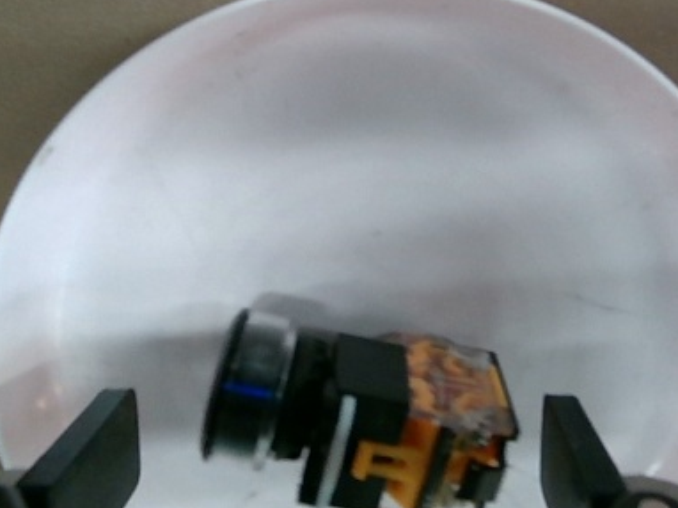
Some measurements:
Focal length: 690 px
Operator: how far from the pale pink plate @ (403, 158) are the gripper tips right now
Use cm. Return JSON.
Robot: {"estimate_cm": 6.2}
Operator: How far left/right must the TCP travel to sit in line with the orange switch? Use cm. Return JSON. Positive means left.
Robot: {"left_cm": -0.6}
